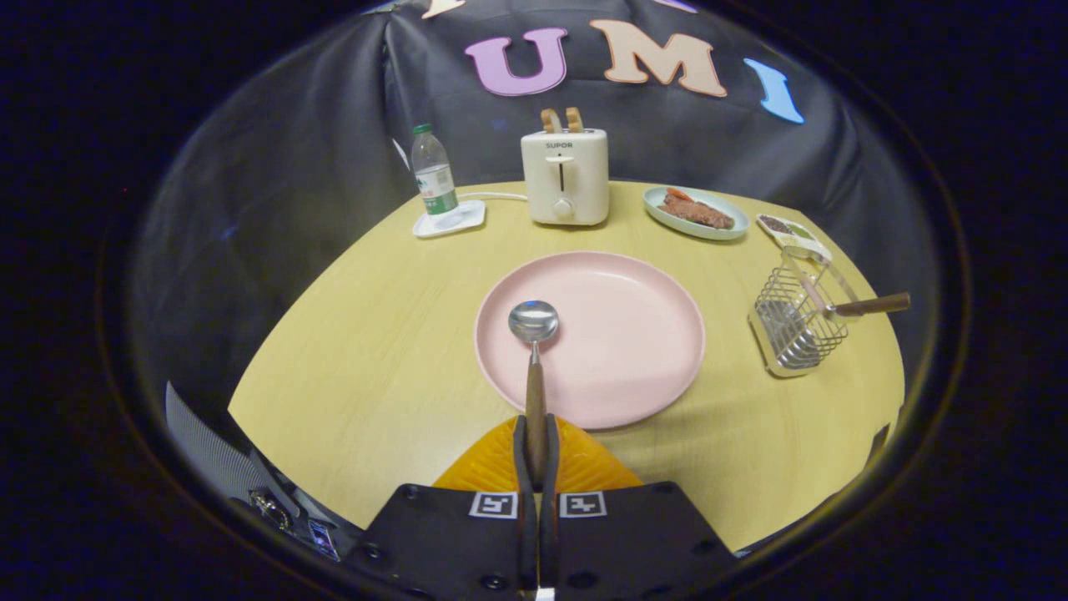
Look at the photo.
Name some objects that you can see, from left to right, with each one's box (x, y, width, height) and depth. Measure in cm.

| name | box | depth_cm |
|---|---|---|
| plastic bottle | [411, 124, 51, 105] | 37.3 |
| white coaster | [413, 199, 73, 39] | 51.4 |
| pink plate | [475, 251, 230, 178] | 24.9 |
| white toaster | [521, 129, 88, 96] | 34.5 |
| light blue plate | [644, 186, 106, 54] | 47.6 |
| cooked meat | [660, 191, 74, 38] | 37.3 |

